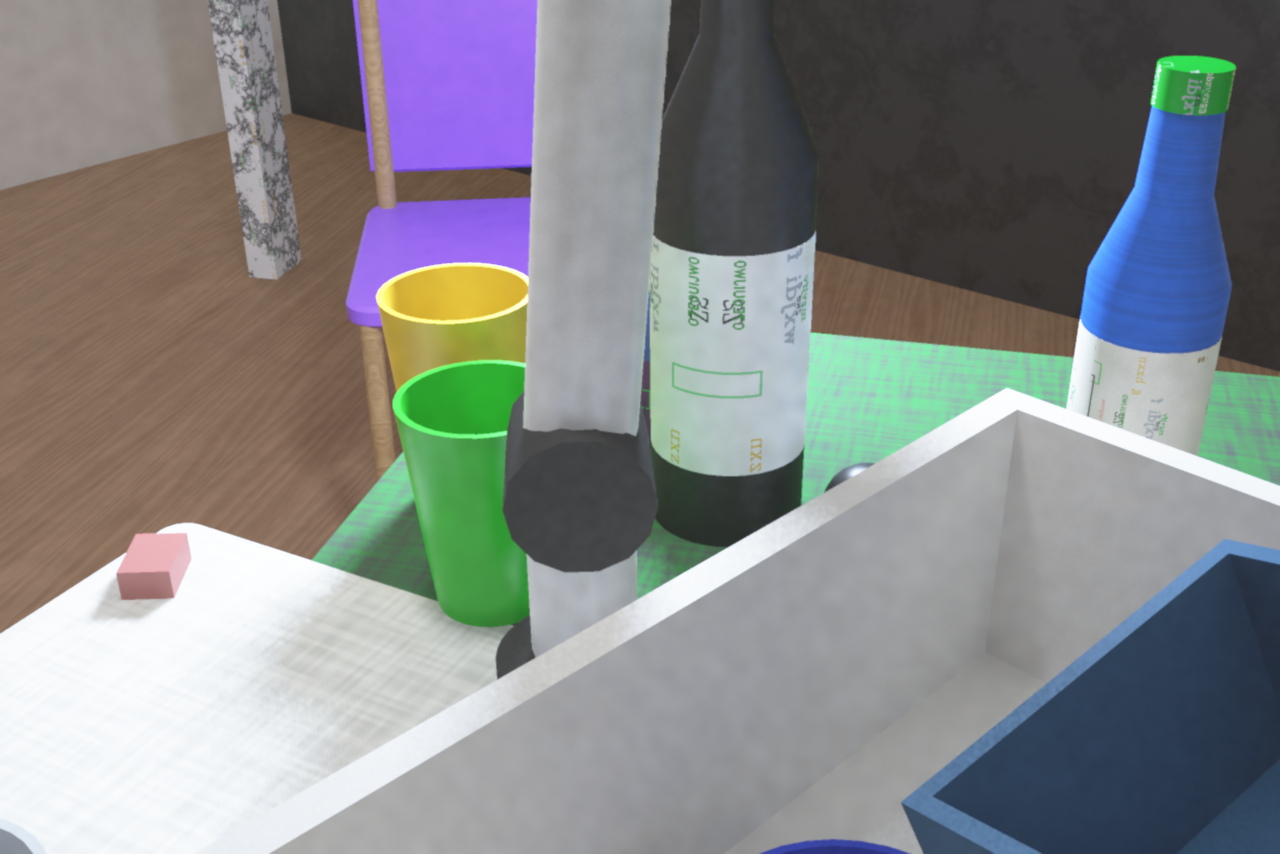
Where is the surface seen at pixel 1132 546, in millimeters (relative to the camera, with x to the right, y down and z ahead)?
(185, 45, 522)

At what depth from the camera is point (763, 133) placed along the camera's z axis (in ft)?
1.926

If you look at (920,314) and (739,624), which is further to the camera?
(920,314)

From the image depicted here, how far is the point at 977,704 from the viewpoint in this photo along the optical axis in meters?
0.563

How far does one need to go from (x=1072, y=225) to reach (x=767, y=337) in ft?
7.635

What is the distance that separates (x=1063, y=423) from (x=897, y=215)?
257.6 centimetres

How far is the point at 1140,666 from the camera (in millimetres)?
388

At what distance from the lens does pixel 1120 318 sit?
0.596m

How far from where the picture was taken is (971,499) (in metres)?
0.537

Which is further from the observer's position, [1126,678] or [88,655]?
[88,655]

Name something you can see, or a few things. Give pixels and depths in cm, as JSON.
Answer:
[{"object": "cup", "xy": [465, 486], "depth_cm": 57.4}]

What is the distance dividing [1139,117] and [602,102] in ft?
7.974

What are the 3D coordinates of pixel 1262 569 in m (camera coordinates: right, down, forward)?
(0.176, 0.040, 0.392)

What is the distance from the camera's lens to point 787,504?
2.222 ft

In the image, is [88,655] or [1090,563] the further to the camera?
[88,655]

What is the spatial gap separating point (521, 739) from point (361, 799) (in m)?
0.054

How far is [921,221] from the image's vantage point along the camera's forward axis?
2998mm

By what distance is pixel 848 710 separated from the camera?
0.523 m
